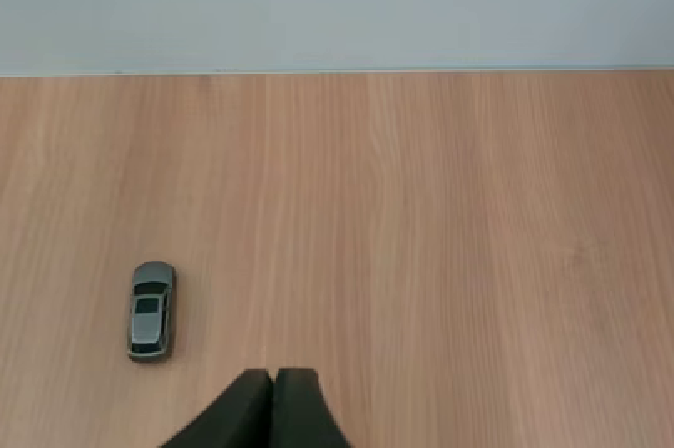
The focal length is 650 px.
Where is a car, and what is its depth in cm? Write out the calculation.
Pixel: (154, 278)
Edge pixels: (149, 361), (155, 260)
Apparent span = √((155 − 149)² + (361 − 260)²) = 101 px
True span ≈ 6.7 cm
Depth = focal length × true span / apparent span = 650 × 6.7 / 101 = 43.1 cm
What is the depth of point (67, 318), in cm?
42.4
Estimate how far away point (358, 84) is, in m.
0.52
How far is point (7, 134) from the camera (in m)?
0.50
